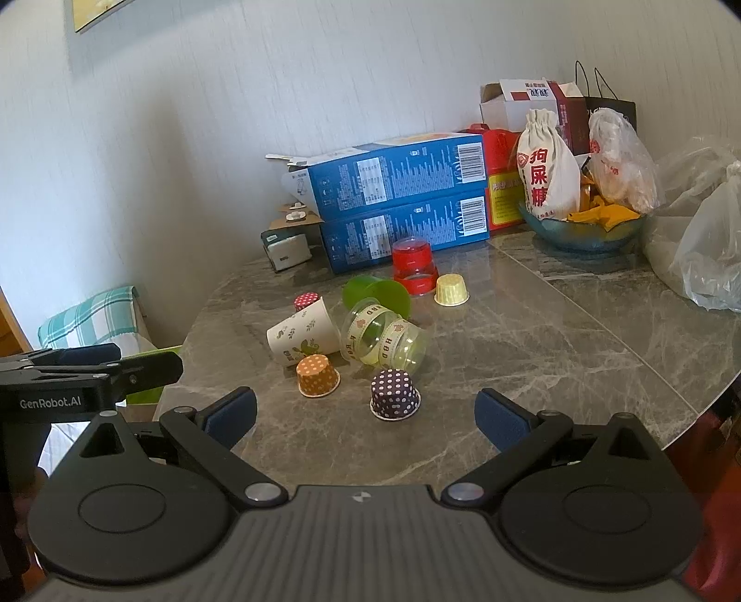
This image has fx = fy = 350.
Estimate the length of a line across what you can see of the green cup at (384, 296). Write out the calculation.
Real span ≈ 8.9 cm
Opposite edges: (343, 289), (410, 301)
Span in the image = √((410 − 343)² + (301 − 289)²) = 68 px
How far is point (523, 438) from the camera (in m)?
0.076
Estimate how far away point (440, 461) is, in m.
0.261
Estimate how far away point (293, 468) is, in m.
0.284
